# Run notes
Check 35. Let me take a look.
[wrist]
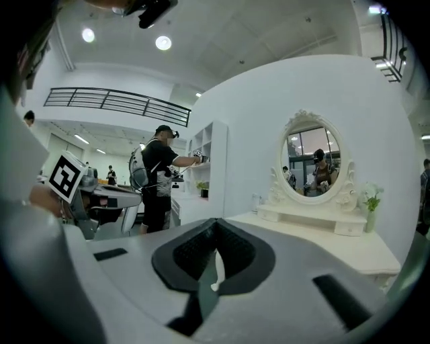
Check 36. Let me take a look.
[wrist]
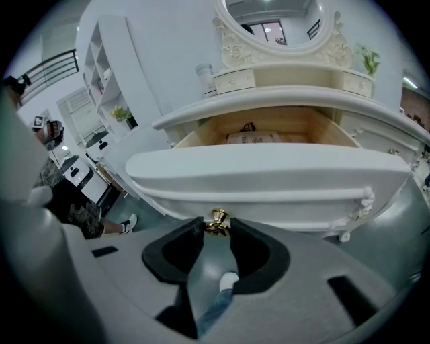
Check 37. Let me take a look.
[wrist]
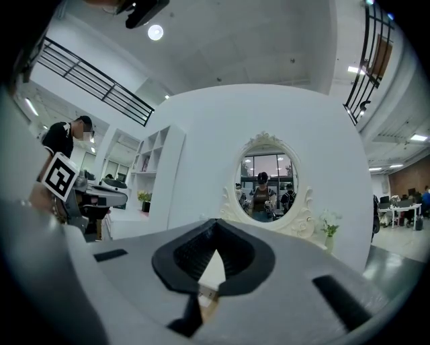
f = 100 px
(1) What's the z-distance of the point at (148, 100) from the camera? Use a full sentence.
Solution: The distance from the camera to the point at (148, 100) is 330.9 cm.
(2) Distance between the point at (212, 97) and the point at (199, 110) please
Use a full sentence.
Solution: The segment joining the point at (212, 97) and the point at (199, 110) has a length of 28.6 cm.
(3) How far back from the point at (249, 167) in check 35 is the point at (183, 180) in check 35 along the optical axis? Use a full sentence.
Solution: The front-to-back separation from the point at (249, 167) in check 35 back to the point at (183, 180) in check 35 is 135.6 cm.
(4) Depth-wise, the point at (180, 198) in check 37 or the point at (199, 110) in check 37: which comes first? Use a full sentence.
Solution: When the point at (180, 198) in check 37 and the point at (199, 110) in check 37 are compared by distance to the camera, the closer is the point at (180, 198) in check 37.
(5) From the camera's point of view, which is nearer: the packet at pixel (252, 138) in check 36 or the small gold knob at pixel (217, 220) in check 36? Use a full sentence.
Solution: From the camera's viewpoint, the closer of the packet at pixel (252, 138) in check 36 and the small gold knob at pixel (217, 220) in check 36 is the small gold knob.
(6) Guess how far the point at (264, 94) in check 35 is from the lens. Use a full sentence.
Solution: Seen from the camera, the point at (264, 94) in check 35 lies at a depth of 94.8 cm.
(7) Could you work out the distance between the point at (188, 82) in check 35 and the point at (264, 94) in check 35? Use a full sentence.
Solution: As the crow flies, the point at (188, 82) in check 35 to the point at (264, 94) in check 35 is 427.1 cm.
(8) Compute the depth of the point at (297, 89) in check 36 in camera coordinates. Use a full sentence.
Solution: The distance from the camera to the point at (297, 89) in check 36 comes out to 10.8 cm.
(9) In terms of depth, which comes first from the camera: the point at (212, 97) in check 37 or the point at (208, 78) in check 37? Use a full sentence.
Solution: Of the point at (212, 97) in check 37 and the point at (208, 78) in check 37, the one in front from the camera's view is the point at (212, 97) in check 37.
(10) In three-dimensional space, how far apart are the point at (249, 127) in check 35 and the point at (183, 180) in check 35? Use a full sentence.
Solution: The real-world distance between the point at (249, 127) in check 35 and the point at (183, 180) in check 35 is approximately 192.6 cm.
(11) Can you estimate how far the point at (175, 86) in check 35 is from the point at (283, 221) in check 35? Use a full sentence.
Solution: The direct distance between the point at (283, 221) in check 35 and the point at (175, 86) in check 35 works out to 568.3 cm.
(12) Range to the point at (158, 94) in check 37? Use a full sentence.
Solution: The estimated depth of the point at (158, 94) in check 37 from the camera is 362.1 cm.
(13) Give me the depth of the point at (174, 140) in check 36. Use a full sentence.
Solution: The distance between the lens and the point at (174, 140) in check 36 is 31.7 cm.
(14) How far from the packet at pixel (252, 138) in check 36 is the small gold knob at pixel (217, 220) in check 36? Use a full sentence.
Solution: The distance from the small gold knob at pixel (217, 220) in check 36 to the packet at pixel (252, 138) in check 36 is 24.5 cm.
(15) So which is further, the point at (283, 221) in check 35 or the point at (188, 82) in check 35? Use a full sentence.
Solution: Checking the point at (283, 221) in check 35 against the point at (188, 82) in check 35, the farther from the camera turns out to be the point at (188, 82) in check 35.
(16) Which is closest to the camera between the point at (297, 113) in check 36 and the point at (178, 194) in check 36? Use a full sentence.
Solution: Weighing the point at (297, 113) in check 36 against the point at (178, 194) in check 36 for camera distance, the nearer is the point at (178, 194) in check 36.
